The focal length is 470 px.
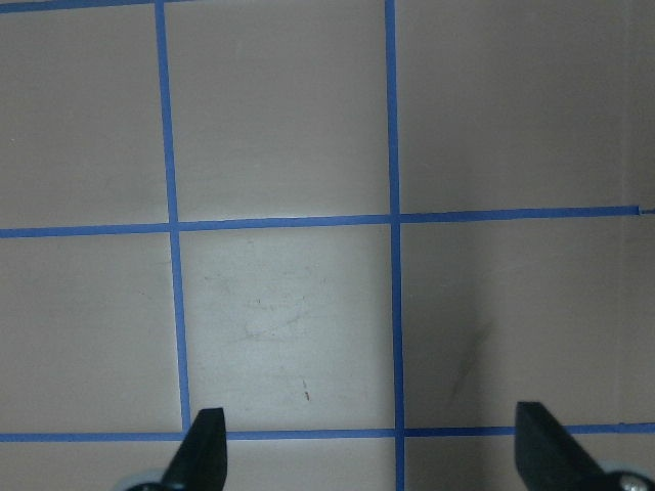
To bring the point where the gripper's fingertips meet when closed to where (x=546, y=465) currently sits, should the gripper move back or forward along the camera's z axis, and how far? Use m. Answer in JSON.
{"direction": "back", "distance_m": 0.036}

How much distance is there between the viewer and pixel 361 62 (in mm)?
493

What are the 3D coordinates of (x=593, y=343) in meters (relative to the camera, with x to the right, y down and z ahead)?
(0.284, 0.104, 0.513)

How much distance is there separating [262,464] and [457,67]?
0.48 m

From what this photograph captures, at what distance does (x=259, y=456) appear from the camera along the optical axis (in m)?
0.54

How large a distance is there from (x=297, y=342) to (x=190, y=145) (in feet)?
0.80

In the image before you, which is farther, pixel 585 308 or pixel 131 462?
pixel 131 462

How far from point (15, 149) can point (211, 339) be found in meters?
0.30

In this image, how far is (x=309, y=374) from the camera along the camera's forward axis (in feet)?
1.74

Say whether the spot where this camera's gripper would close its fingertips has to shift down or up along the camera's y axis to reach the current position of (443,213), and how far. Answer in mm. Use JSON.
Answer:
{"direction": "up", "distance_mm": 94}

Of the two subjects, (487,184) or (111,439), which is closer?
(487,184)

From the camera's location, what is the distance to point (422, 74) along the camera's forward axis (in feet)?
1.61

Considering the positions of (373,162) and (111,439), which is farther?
(111,439)

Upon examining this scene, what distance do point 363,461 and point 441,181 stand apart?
0.32 m

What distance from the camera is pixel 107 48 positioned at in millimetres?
502

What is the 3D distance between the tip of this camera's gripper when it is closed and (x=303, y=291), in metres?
0.36

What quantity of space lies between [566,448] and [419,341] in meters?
0.41

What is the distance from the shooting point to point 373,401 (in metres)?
0.53

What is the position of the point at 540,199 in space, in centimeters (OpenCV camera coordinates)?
(22.2, -5.0, 50.0)

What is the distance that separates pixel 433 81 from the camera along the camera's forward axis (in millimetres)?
492

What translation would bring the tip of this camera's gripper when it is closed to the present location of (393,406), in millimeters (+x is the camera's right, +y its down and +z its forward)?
(58, 120, 369)

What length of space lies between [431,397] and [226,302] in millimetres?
250

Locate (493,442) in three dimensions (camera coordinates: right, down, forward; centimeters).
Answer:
(18.2, 21.7, 52.8)

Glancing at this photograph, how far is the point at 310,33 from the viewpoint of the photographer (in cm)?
49.2

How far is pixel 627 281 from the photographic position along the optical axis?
0.51 meters
